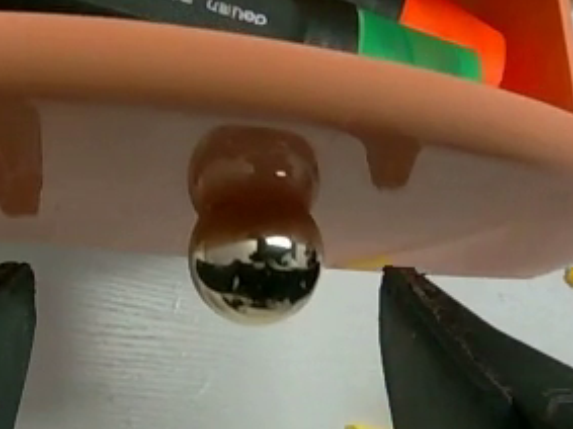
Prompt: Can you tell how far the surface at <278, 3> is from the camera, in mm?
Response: around 162mm

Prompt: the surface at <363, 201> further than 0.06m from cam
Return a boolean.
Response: true

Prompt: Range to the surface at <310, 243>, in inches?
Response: around 5.1in

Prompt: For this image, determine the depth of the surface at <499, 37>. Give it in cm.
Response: around 20.5cm

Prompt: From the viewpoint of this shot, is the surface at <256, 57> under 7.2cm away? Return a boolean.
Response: false

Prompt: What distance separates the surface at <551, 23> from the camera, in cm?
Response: around 19.8cm

